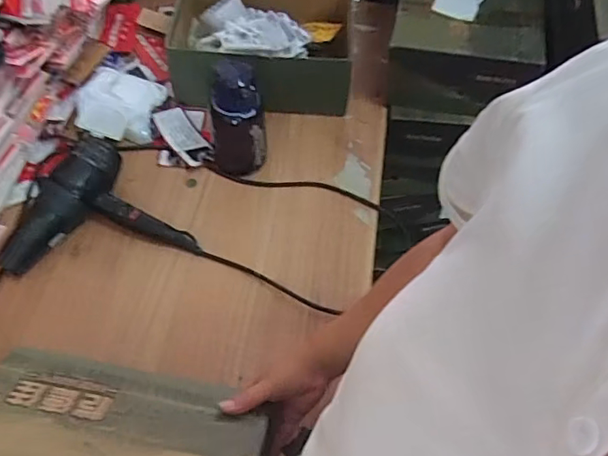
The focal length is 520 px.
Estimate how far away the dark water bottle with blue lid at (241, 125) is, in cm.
84.2
